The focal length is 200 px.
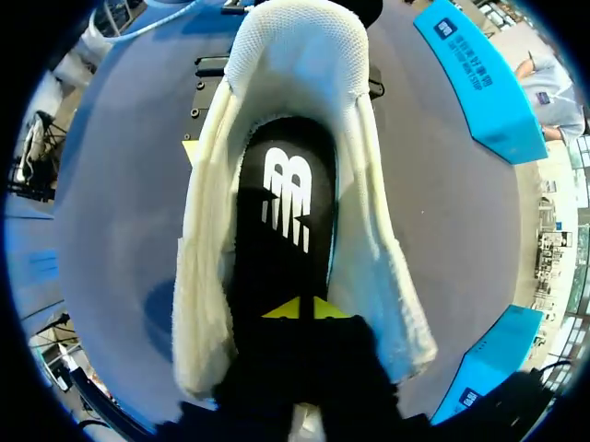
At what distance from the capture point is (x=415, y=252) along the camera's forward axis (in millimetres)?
177

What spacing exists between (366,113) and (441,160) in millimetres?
199

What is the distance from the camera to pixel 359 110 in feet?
0.199

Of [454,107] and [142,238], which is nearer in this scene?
[142,238]

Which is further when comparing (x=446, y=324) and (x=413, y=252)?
(x=446, y=324)

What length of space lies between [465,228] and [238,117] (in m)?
0.283

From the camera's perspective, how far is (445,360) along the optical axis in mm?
205

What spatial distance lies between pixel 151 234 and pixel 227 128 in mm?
121

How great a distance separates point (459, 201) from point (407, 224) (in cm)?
10.9

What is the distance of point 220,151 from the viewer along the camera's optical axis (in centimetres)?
6.5

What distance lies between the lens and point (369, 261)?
7.2cm

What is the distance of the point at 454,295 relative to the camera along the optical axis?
19.8 centimetres

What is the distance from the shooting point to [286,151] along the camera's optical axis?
10.8cm

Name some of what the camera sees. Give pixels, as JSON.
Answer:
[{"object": "insole", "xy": [287, 239]}]

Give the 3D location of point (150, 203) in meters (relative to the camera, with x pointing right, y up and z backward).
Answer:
(-0.130, 0.019, -0.121)

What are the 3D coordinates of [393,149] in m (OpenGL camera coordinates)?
(0.086, 0.078, -0.172)

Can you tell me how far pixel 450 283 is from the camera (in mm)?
194

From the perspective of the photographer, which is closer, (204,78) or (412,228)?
(204,78)
